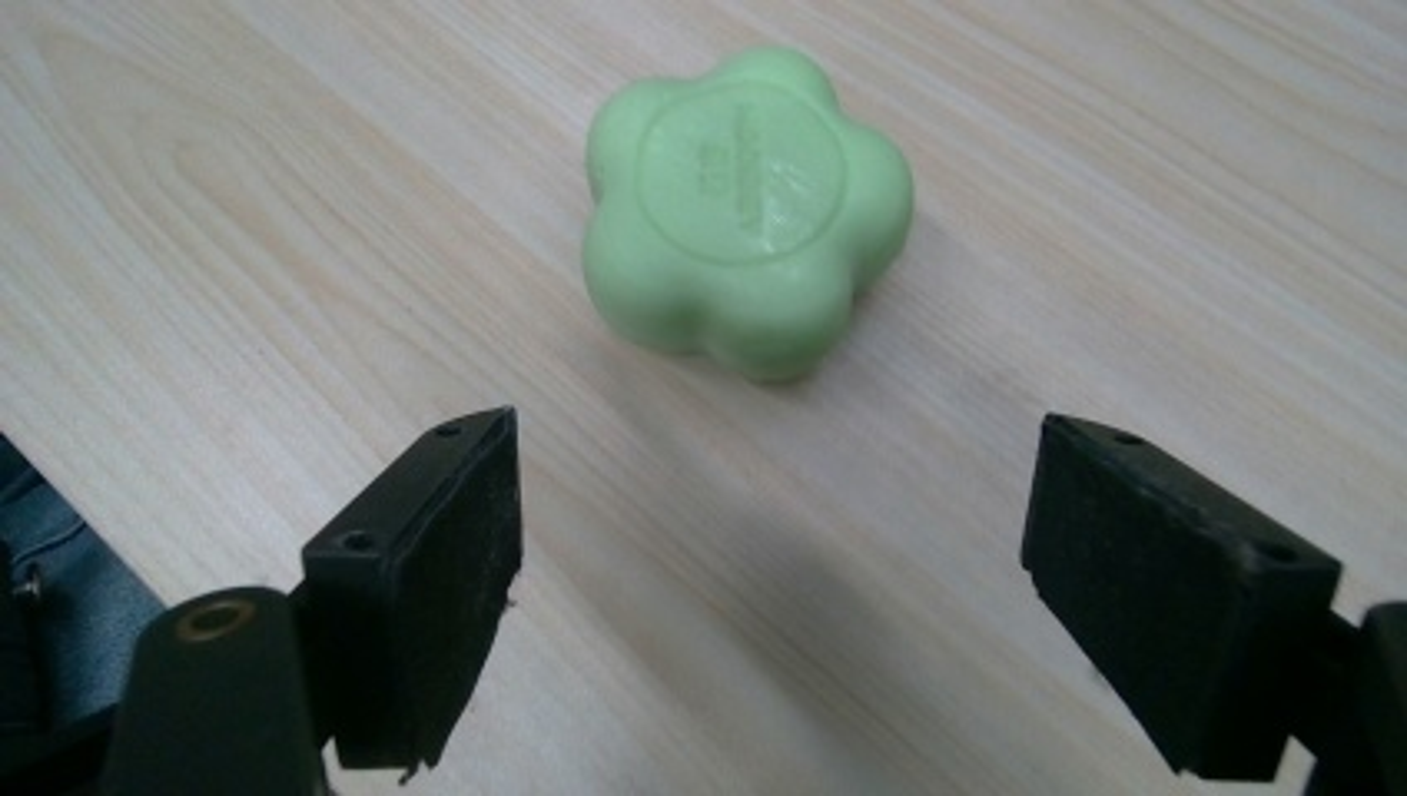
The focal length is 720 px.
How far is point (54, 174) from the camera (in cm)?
17.6
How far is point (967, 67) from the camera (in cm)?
18.0
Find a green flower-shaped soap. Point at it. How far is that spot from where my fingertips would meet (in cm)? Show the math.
Where the fingertips would meet: pixel (759, 439), depth: about 11.2 cm
Green flower-shaped soap: pixel (754, 190), depth: about 13.2 cm
Forward = object depth - fingertip depth = 13.2 - 11.2 = 2.0 cm
Right of the fingertips: about 0.1 cm
Down from the fingertips: about -4.4 cm
Distance = sqrt(forward^2 + right^2 + down^2) = sqrt(2.0^2 + 0.1^2 + (-4.4)^2) = 4.8 cm
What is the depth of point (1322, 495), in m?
0.154
